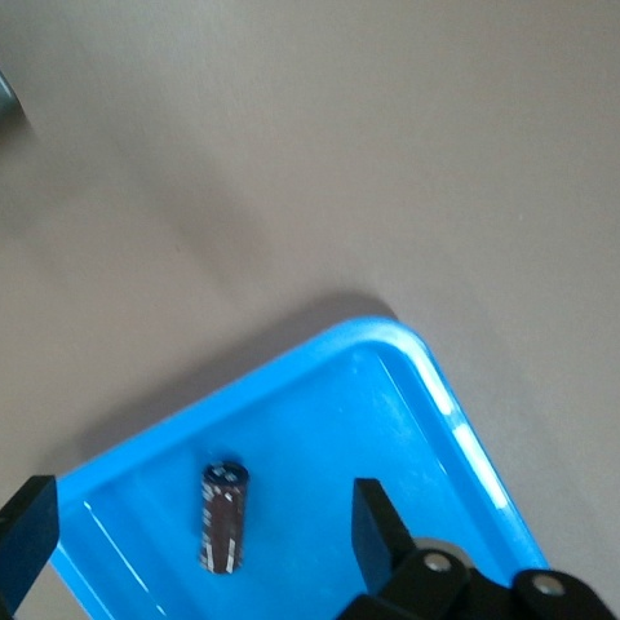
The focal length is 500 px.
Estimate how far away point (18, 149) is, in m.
0.291
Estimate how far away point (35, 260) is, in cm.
30.4
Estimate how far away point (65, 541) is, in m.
0.312
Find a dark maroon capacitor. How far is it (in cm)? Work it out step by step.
Pixel: (225, 478)
Edges: (223, 573), (225, 461)
Apparent size = √((225 − 223)² + (573 − 461)²) = 112 px
Real size ≈ 6.6 cm
Distance = focal length × real size ÷ apparent size = 500 × 6.6 ÷ 112 = 29.5 cm
